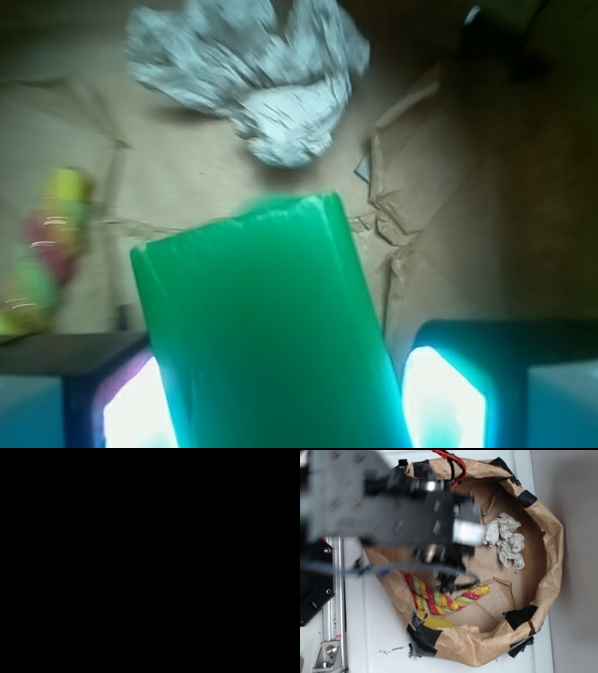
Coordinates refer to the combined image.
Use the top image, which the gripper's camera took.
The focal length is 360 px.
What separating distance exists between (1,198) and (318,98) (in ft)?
0.423

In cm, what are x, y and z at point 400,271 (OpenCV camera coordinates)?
(4.3, 2.0, 15.1)

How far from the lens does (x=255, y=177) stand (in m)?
0.146

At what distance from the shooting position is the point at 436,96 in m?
0.152

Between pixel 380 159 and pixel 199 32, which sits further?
pixel 380 159

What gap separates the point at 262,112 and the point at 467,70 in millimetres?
94

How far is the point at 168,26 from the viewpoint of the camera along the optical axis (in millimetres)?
121

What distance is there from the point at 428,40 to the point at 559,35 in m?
0.063

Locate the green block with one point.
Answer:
[268,344]

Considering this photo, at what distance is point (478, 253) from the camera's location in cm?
15.5

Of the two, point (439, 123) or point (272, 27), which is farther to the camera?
point (439, 123)

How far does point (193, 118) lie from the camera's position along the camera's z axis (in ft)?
0.473

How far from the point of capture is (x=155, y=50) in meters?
0.124

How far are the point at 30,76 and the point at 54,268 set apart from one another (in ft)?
0.267

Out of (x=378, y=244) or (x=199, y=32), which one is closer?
(x=199, y=32)

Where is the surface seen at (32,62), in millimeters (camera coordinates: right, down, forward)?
(-108, -66, 134)

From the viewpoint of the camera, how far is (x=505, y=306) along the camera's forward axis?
15.4 cm

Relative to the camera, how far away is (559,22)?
90 mm
